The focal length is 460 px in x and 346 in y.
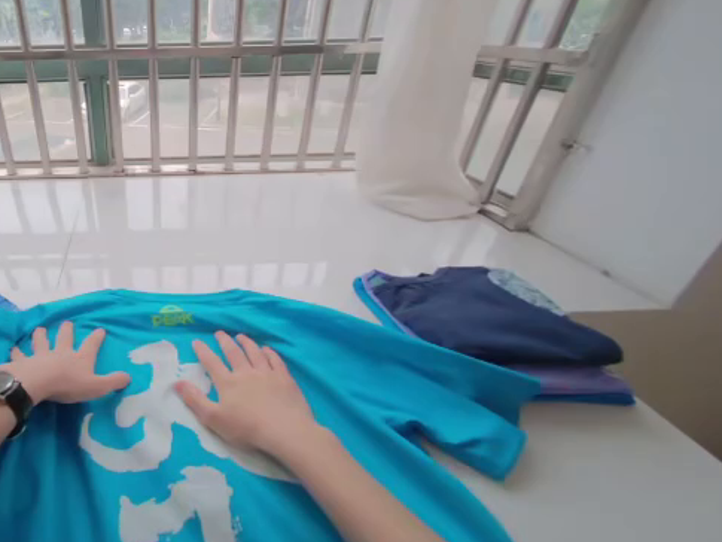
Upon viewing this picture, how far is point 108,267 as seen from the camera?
54.21 inches

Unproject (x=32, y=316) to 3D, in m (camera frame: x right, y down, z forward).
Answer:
(-0.385, 0.093, 0.502)

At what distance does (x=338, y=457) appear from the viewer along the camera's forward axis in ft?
1.43

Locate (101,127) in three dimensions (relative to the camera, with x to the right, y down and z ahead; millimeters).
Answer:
(-636, -483, 1033)

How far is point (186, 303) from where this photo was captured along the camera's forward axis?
596 mm

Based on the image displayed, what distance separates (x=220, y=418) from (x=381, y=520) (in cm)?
14.3

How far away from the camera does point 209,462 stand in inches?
17.05

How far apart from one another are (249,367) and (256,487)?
139mm

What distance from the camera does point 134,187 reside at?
1145 mm

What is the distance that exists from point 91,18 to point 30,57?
0.19 metres

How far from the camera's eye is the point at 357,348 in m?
0.60

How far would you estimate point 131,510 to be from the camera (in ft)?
1.25

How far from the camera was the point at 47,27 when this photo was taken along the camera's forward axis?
0.77 m

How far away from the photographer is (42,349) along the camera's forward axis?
458 millimetres

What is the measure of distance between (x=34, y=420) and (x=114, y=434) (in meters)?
0.08

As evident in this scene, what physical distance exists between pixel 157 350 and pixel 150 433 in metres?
0.12

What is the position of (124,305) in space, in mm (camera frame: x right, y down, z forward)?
(-294, 73, 577)

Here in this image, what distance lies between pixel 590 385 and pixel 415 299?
0.17m
